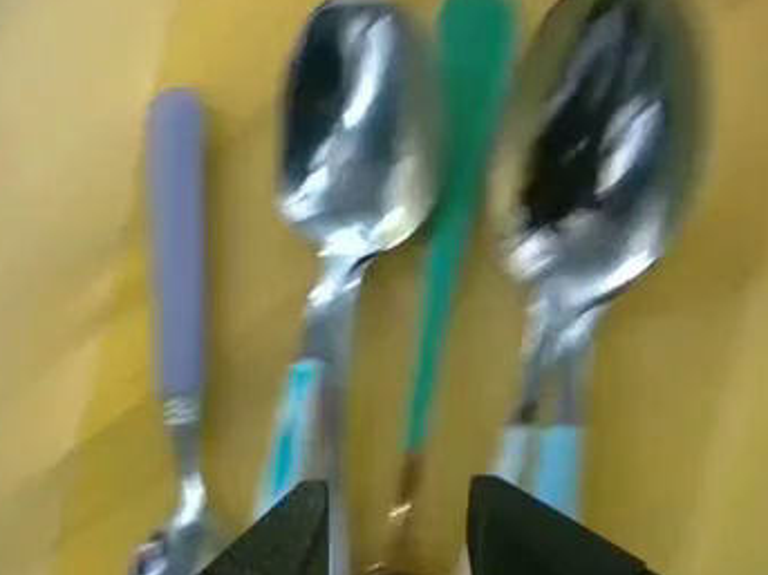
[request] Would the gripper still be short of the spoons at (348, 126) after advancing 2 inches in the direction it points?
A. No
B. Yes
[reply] B. Yes
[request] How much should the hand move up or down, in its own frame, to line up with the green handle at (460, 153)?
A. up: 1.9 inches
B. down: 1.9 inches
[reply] A. up: 1.9 inches
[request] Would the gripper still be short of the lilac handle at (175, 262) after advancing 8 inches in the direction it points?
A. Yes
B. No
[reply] B. No
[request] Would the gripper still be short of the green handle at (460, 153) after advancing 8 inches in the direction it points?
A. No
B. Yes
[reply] A. No
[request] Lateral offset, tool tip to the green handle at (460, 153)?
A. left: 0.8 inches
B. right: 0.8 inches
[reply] B. right: 0.8 inches
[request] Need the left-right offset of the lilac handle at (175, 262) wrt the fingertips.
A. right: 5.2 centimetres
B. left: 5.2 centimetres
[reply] B. left: 5.2 centimetres
